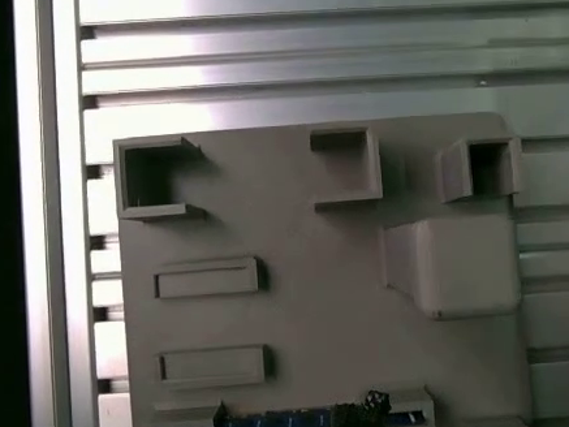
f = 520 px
### the depth at the surface at (538, 395) (cm)? Tell me briefly.
Its depth is about 27.6 cm.

### The grey fixture plate at (302, 231) is how far from the camera (cm)? Tell me briefly.
I'd say 28.1 cm.

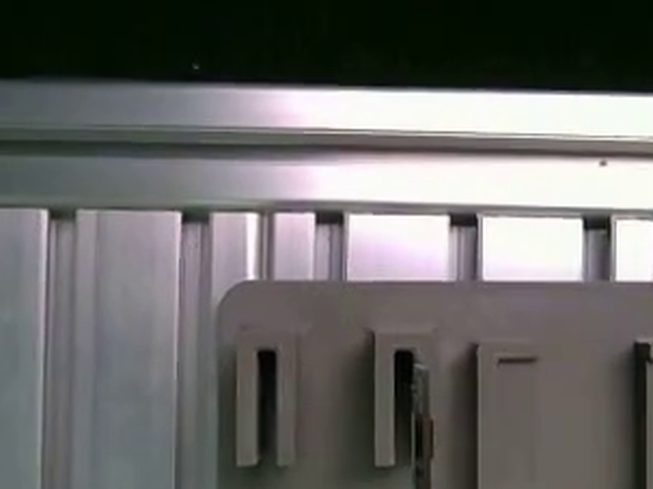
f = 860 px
### the depth at the surface at (248, 302) (cm)? Tell me briefly.
Its depth is about 24.5 cm.

### The surface at (136, 360) is how far from the camera (cm)? Tell me briefly.
I'd say 25.0 cm.

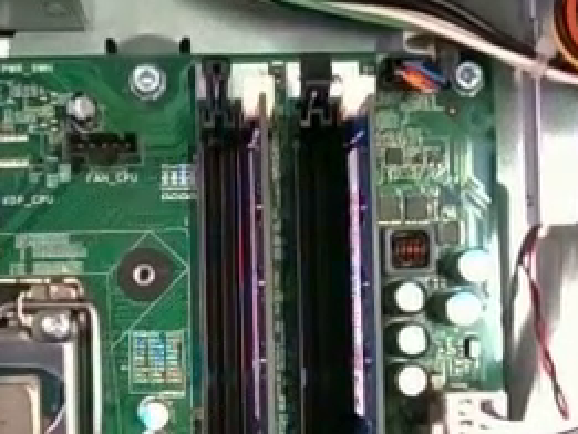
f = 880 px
### the depth at the surface at (479, 253) (cm)? Tell me briefly.
Its depth is about 19.6 cm.

### The surface at (156, 171) is how far from the camera (cm)? Tell me briefly.
I'd say 19.8 cm.

